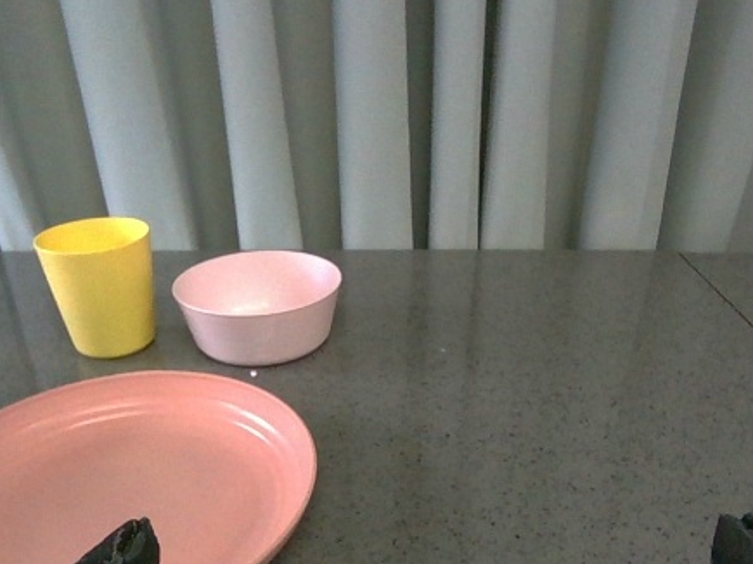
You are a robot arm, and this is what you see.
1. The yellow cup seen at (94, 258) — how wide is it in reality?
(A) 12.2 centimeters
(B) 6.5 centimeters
(B)
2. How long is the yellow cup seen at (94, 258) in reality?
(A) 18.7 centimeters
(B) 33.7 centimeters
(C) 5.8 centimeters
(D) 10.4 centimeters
(D)
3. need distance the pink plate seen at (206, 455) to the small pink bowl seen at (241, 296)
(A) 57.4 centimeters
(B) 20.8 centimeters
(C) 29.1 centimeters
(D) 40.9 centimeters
(B)
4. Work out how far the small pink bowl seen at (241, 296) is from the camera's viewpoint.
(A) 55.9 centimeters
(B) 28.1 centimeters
(A)
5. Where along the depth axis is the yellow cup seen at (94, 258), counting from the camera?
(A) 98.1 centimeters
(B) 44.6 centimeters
(B)
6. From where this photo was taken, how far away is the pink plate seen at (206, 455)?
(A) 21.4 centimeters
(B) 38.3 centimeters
(B)
